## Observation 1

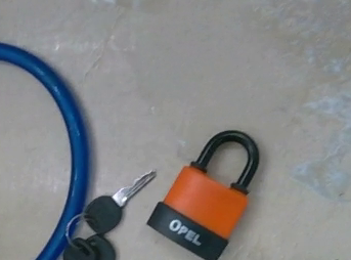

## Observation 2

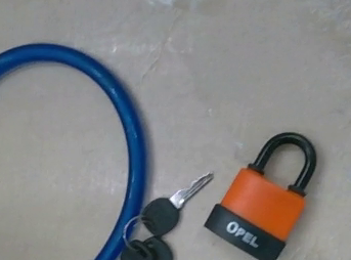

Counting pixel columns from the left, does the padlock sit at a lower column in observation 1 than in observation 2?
Yes.
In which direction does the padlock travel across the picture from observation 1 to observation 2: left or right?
Right.
